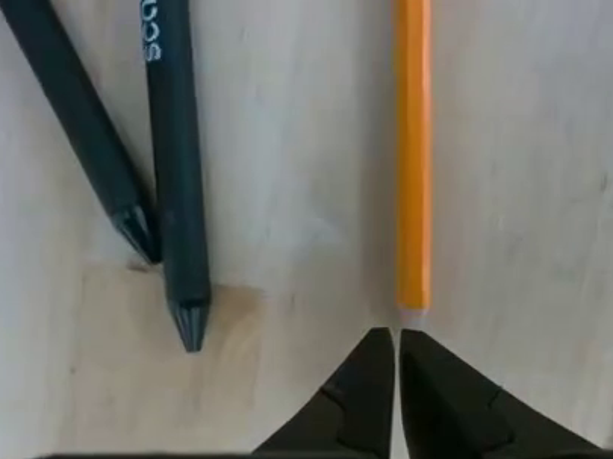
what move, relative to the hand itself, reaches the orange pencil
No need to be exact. 0.00 m to the right, 0.07 m up, 0.02 m forward.
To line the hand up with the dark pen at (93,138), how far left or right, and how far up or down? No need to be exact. 0.07 m to the left, 0.05 m up.
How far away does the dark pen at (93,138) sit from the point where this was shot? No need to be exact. Roughly 0.11 m.
